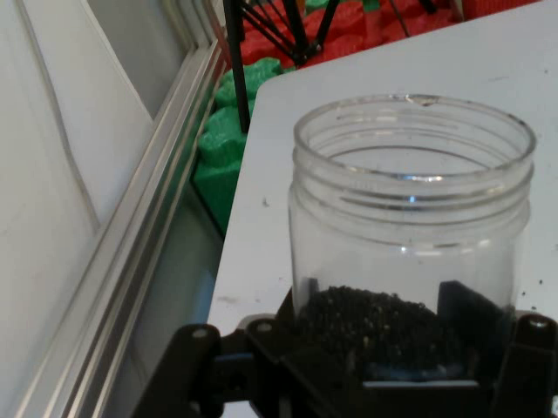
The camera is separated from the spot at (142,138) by 820 mm.
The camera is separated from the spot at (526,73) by 578 mm.
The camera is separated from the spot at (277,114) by 698 mm.
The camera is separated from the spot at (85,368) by 486 mm.
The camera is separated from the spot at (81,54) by 726 mm.
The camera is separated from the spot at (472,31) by 688 mm.
